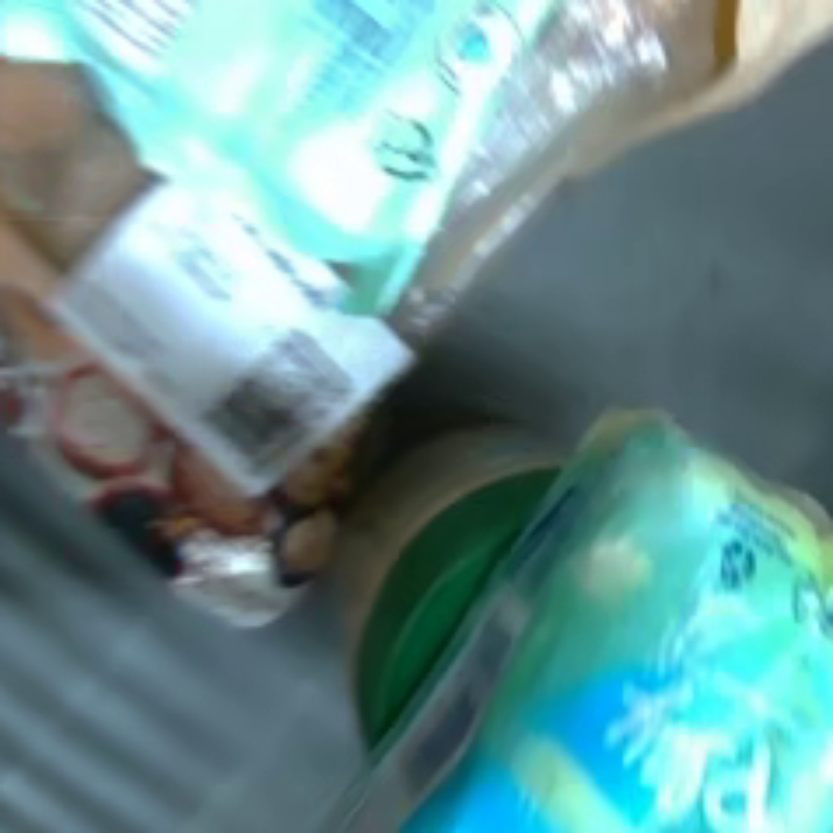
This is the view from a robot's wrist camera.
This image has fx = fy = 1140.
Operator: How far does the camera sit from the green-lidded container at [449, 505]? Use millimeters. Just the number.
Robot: 174
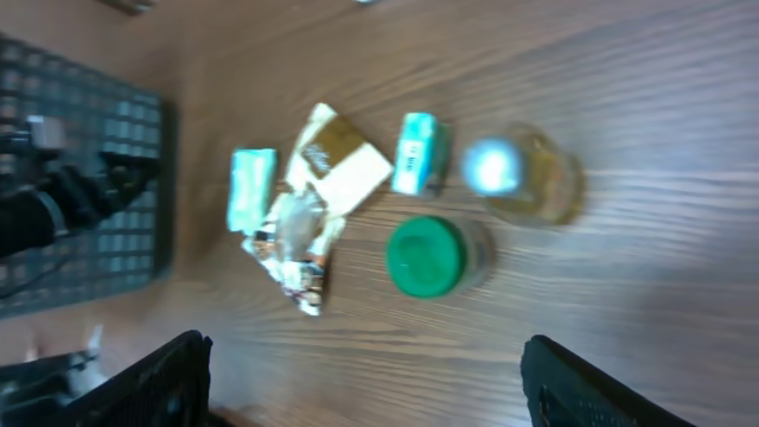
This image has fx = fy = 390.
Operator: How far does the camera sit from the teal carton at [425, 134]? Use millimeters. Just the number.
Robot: 348
